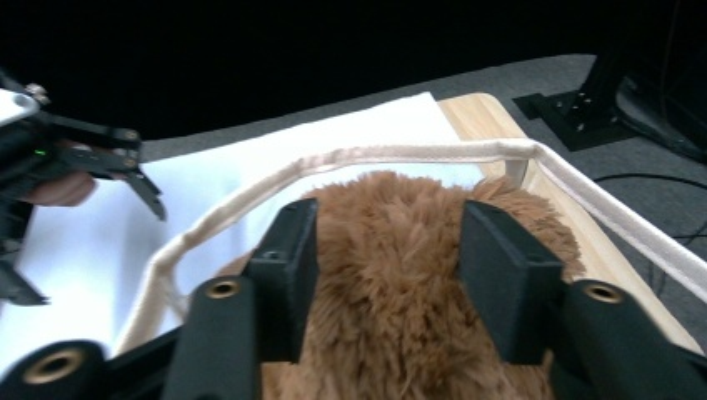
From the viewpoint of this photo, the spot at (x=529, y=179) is 16 inches away.
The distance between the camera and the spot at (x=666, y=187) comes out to 48 inches.
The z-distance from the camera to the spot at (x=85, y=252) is 15 inches.
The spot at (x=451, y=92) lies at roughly 60 inches from the camera.
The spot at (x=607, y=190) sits 49 inches from the camera.
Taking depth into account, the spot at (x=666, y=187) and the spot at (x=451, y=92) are 32 inches apart.
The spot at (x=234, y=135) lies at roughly 47 inches from the camera.
